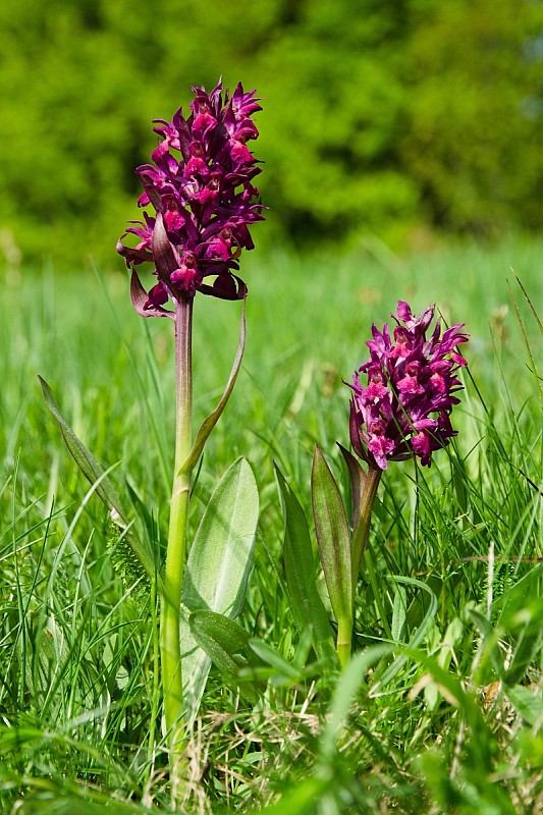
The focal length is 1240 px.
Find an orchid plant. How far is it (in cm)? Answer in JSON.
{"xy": [225, 530], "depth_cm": 40.7}
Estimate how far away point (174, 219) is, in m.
0.380
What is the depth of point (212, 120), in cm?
38.3
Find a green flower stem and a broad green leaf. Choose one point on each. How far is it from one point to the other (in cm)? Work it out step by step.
Green flower stem: at (176, 533), depth ≈ 38.4 cm
Broad green leaf: at (219, 566), depth ≈ 40.9 cm
Offset across the image ≈ 1.8 cm
Depth offset = 40.9 − 38.4 = 2.5 cm
Straight-line distance = √(offset across the image² + depth offset²) = √(1.8² + 2.5²) = 3.1 cm
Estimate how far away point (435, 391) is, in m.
0.390
